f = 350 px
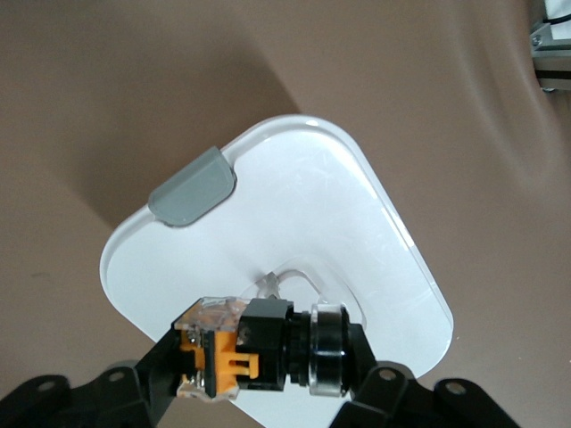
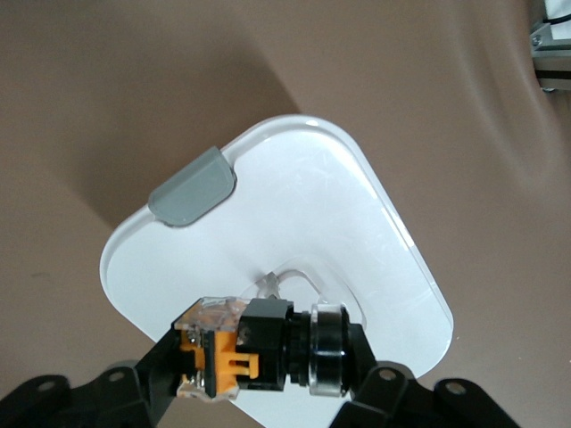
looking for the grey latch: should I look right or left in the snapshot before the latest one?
Left

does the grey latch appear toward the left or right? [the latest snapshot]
Left

